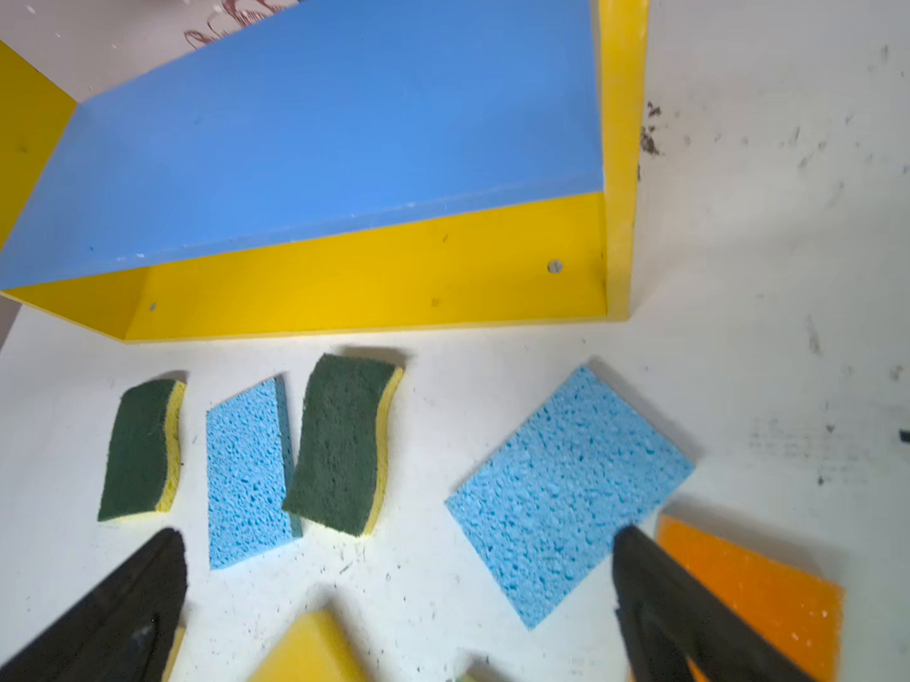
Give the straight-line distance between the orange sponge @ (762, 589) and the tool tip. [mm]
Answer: Approximately 199 millimetres.
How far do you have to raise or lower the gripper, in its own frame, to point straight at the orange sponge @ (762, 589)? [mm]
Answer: 103 millimetres down.
